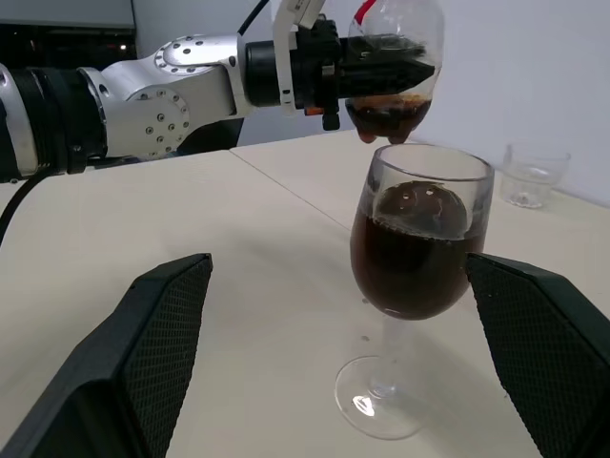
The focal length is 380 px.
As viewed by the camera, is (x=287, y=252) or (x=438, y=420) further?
(x=287, y=252)

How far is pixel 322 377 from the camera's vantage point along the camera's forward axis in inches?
11.36

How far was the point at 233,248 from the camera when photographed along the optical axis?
0.44 m

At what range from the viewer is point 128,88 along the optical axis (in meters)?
0.25

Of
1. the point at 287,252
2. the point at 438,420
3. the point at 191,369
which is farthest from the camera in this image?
the point at 287,252

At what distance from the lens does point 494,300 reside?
0.09 m

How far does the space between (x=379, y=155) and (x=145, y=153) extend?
169 mm

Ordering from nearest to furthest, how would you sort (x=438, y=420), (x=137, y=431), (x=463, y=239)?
(x=137, y=431), (x=463, y=239), (x=438, y=420)

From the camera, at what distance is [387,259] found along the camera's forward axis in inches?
7.79

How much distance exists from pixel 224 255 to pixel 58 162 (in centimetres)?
21.3

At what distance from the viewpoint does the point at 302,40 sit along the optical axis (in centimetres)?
26.0

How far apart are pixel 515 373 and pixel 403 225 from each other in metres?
0.12

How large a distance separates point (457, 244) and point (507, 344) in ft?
0.37

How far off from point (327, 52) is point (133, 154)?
156 mm

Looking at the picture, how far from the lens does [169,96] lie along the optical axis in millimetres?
259

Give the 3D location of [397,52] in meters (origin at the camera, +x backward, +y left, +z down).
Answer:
(-0.259, -0.068, -0.126)

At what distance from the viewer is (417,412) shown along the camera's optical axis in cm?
26.6

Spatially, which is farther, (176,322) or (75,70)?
(75,70)

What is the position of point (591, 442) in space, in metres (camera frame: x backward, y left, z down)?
(-0.065, -0.051, 0.036)

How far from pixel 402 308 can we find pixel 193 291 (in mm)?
151

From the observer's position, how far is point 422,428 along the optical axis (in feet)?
0.84

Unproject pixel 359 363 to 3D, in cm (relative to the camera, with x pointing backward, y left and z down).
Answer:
(-30.0, -4.8, 10.5)
